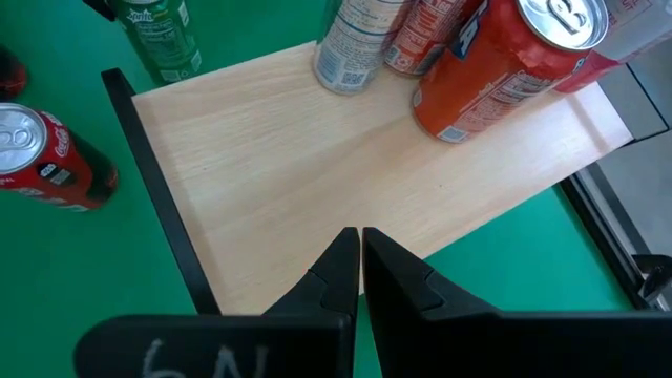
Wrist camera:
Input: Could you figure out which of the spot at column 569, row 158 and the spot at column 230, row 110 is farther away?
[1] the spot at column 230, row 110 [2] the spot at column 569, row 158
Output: [2]
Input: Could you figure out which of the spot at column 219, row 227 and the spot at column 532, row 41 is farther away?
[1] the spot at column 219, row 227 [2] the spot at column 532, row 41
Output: [1]
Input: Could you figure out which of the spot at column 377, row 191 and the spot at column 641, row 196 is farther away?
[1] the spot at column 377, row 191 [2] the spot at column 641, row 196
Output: [2]
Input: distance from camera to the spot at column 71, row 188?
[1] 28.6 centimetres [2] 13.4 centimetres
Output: [1]
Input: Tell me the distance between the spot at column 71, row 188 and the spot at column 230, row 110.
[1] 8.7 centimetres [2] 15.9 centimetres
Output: [2]
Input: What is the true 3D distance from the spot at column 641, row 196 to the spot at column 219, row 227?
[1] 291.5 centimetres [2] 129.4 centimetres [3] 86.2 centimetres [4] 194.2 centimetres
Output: [4]
